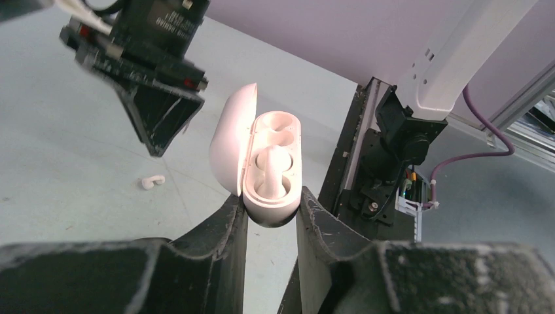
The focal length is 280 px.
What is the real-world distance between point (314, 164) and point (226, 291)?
398 millimetres

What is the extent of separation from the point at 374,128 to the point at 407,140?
0.203 metres

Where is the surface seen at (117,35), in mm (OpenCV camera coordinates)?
(-110, -83, 189)

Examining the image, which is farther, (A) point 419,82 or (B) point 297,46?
(B) point 297,46

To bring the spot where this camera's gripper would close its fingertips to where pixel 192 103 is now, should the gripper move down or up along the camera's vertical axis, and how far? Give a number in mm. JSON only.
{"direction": "up", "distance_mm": 69}

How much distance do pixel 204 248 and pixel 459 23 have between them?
12.89 inches

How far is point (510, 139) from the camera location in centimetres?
67.9

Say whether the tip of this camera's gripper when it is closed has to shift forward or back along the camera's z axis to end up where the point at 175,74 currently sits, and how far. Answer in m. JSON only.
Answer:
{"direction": "forward", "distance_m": 0.082}

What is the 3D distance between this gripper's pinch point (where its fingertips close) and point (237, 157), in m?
0.049

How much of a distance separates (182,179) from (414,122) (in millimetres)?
310

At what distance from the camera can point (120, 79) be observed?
21.1cm

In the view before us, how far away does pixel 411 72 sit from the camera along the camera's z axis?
1.133 feet

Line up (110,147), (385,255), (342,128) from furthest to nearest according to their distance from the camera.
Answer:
1. (342,128)
2. (110,147)
3. (385,255)

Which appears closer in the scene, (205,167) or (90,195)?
(90,195)

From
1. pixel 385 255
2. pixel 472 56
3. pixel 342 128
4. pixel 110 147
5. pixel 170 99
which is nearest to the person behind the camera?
pixel 385 255

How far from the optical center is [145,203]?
34.3 centimetres

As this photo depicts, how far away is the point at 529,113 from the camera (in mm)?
804

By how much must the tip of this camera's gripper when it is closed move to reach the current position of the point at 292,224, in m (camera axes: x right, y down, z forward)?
(0.020, 0.072, 0.228)

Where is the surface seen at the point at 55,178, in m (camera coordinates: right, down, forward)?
(-0.269, 0.026, 0.334)

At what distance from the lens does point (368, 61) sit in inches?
26.52

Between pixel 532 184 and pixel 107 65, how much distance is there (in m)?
0.763

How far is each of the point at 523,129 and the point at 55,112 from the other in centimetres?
101.1

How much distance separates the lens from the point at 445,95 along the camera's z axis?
32.4 centimetres

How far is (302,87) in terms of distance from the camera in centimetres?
59.3

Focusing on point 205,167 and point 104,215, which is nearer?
point 104,215

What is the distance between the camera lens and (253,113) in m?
0.131

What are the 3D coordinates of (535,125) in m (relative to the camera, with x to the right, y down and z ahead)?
(0.703, -0.089, 0.765)
